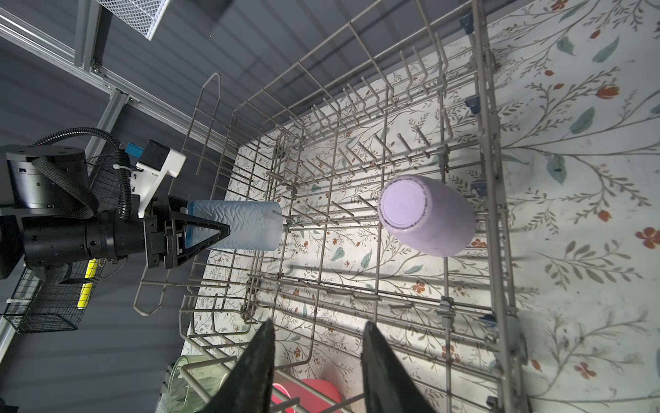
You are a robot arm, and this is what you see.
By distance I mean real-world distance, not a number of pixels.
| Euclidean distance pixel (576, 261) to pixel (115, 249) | 0.507 m. |
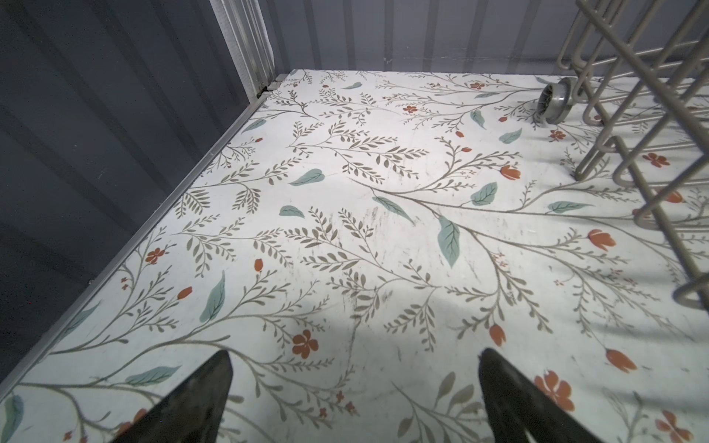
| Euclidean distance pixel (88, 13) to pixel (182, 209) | 0.175 m. |
